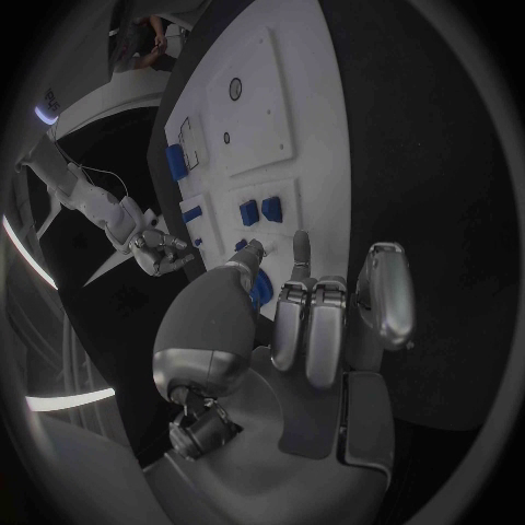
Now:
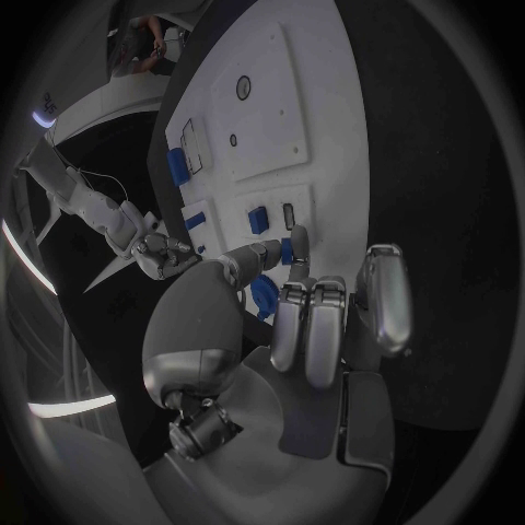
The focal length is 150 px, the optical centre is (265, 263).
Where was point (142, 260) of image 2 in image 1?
[139, 255]
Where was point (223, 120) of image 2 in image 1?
[218, 119]
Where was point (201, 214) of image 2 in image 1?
[198, 208]
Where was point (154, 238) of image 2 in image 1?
[152, 234]
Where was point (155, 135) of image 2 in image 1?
[155, 131]
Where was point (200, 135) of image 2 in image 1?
[197, 132]
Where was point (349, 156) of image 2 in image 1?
[331, 152]
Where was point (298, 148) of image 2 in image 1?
[283, 145]
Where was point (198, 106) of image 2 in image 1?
[195, 105]
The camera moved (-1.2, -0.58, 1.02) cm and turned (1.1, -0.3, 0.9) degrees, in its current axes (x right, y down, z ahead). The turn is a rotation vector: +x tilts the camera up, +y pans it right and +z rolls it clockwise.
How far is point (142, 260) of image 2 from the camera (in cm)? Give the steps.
Same point in image 1: (139, 255)
Lens distortion: too large to triangulate
Depth by eye ~ 27.8 cm
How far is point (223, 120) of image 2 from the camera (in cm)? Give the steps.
Same point in image 1: (218, 119)
Lens distortion: too large to triangulate
Depth by eye ~ 14.8 cm
